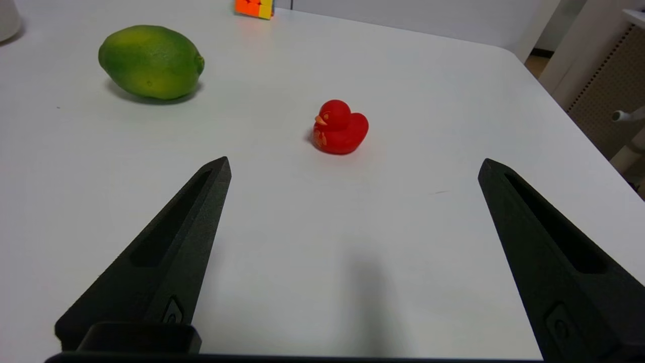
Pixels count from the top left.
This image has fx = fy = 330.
The front-to-back separation from the spot at pixel <128, 154> back to the spot at pixel <407, 54> is 25.6 cm.
The camera depth at the red toy duck at <340, 127> is 27.6 cm.
The distance between the lens and the spot at pixel <346, 99> is 37.1 cm.
The segment joining the spot at pixel <128, 154> and the red toy duck at <340, 127> has a length of 16.7 cm.
The z-distance from the camera to the spot at pixel <502, 328> is 18.9 cm.
Looking at the spot at pixel <138, 255> and the spot at pixel <293, 51>, the one further back is the spot at pixel <293, 51>.
Relative to the camera, the spot at pixel <61, 132> sits at a depth of 25.6 cm.
